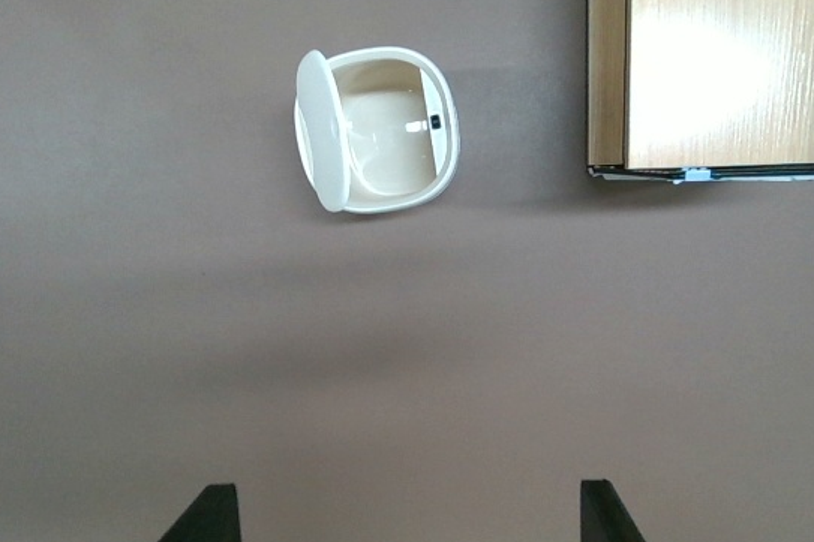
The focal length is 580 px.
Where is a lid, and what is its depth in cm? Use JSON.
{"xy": [317, 90], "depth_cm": 44.2}
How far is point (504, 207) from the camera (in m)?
0.615
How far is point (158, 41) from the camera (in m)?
0.592
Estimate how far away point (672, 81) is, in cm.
43.1
